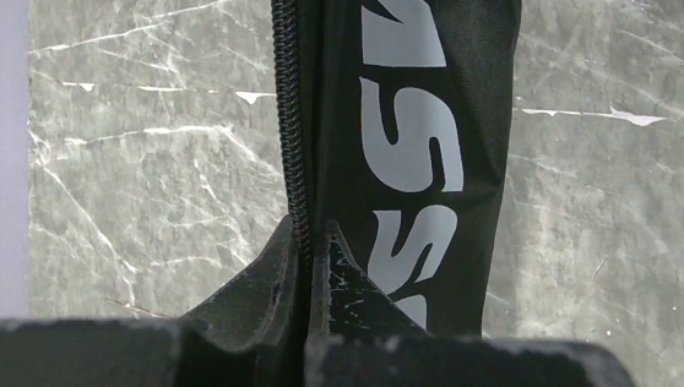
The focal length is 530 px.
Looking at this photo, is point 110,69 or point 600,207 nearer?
point 600,207

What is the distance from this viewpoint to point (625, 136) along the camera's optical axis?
1.155ft

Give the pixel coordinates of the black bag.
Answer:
(432, 114)

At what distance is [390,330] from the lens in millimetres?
78

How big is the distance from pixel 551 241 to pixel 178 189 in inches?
13.03

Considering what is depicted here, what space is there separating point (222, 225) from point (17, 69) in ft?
0.979

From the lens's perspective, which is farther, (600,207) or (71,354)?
(600,207)

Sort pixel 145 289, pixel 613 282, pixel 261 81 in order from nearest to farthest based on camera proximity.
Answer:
pixel 613 282 < pixel 261 81 < pixel 145 289

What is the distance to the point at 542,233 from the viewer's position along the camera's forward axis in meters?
0.381

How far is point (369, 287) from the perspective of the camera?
0.312 feet

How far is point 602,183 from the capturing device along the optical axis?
1.186ft

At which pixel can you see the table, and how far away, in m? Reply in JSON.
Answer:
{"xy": [677, 175], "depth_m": 0.344}

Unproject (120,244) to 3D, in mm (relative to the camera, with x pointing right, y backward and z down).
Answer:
(-226, -540, 52)

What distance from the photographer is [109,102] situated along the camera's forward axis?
0.524 metres

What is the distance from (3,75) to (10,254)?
0.196 meters

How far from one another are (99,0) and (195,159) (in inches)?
7.61

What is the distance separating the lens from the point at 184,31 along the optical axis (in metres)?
0.478

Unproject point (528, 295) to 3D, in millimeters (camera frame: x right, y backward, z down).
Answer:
(136, -390, 74)

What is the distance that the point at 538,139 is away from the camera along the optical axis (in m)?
0.373
